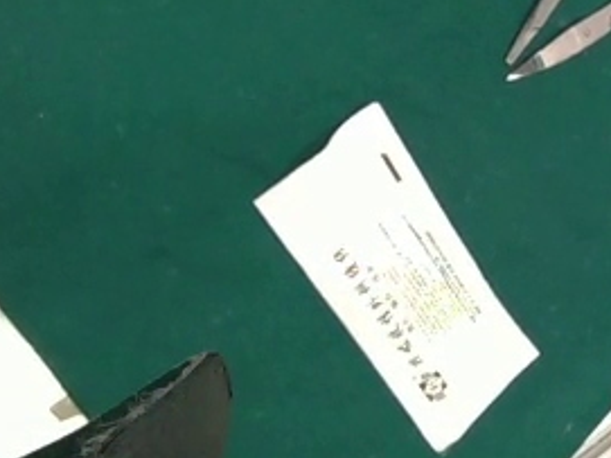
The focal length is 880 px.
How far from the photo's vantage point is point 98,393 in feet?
0.93

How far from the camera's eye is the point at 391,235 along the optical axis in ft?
1.07

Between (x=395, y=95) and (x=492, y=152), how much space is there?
0.05 meters

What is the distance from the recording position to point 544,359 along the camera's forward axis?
0.37 m

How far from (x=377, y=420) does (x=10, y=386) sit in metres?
0.13

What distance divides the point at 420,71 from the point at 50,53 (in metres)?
0.13

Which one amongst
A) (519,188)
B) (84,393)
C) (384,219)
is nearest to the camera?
(84,393)

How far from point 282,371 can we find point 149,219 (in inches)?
2.76

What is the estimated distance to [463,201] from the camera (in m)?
0.34

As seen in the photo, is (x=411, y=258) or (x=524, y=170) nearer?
(x=411, y=258)

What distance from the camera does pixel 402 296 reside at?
33.1cm

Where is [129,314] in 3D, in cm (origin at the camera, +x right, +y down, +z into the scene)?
(-5.3, 2.6, 28.8)

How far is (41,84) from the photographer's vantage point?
0.27 meters

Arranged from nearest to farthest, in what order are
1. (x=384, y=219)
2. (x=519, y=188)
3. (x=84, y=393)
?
1. (x=84, y=393)
2. (x=384, y=219)
3. (x=519, y=188)

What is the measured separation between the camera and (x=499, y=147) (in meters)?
0.35

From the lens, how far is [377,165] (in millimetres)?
323

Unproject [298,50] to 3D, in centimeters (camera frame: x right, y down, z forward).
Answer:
(-0.2, -6.2, 30.9)

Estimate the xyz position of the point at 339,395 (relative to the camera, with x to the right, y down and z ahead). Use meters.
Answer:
(0.013, 0.061, 0.324)

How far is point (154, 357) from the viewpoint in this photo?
29.2cm

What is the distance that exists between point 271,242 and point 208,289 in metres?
0.03

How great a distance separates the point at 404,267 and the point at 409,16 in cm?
9.4

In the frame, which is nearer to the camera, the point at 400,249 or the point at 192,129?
the point at 192,129

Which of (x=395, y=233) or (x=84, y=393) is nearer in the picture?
(x=84, y=393)
